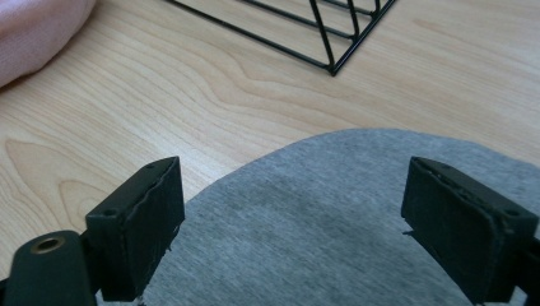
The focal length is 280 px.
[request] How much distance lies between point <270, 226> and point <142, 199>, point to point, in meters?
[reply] 0.071
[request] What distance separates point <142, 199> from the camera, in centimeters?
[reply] 7.3
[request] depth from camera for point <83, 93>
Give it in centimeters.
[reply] 18.9
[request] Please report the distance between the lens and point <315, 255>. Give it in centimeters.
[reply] 12.3
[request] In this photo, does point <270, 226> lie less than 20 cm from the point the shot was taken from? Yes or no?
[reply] Yes.
